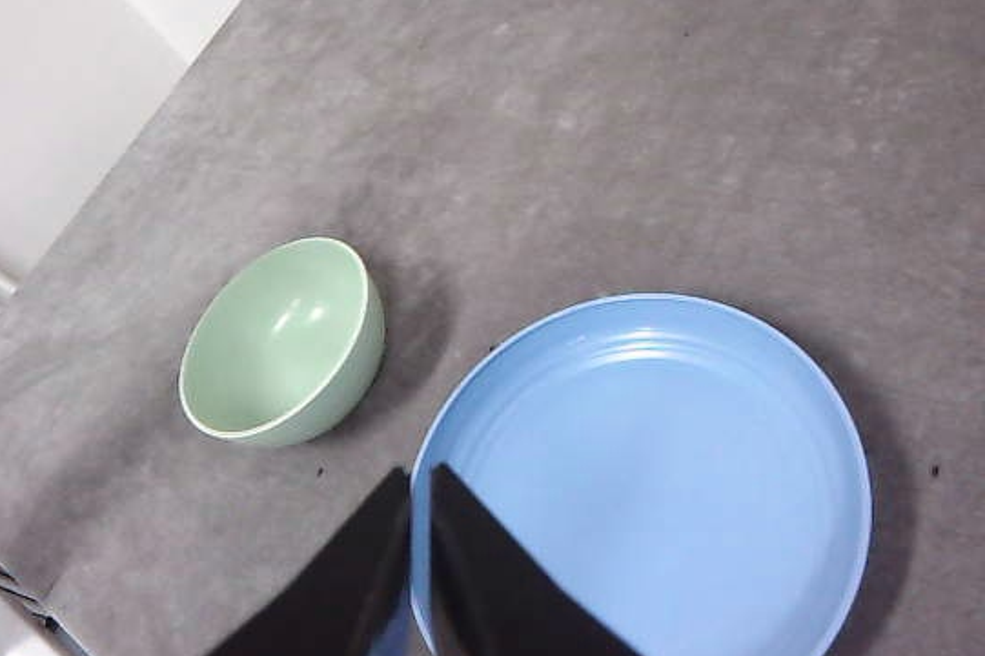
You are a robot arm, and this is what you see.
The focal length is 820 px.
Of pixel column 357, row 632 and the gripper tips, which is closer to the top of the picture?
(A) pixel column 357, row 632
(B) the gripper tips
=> (B) the gripper tips
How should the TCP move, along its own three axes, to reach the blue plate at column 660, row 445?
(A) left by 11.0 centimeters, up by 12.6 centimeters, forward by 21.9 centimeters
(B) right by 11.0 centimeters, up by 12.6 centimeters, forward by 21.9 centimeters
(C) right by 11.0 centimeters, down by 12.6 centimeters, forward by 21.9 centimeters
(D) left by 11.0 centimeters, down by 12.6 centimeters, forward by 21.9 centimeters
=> (C) right by 11.0 centimeters, down by 12.6 centimeters, forward by 21.9 centimeters
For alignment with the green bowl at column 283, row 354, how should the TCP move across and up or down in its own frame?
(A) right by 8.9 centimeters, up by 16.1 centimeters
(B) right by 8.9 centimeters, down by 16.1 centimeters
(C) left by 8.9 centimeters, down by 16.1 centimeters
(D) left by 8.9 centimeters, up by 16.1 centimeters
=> (C) left by 8.9 centimeters, down by 16.1 centimeters
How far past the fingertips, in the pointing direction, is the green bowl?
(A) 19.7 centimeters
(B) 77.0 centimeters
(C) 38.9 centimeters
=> (C) 38.9 centimeters
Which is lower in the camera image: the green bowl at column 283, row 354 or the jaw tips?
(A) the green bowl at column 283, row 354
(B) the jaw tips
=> (B) the jaw tips
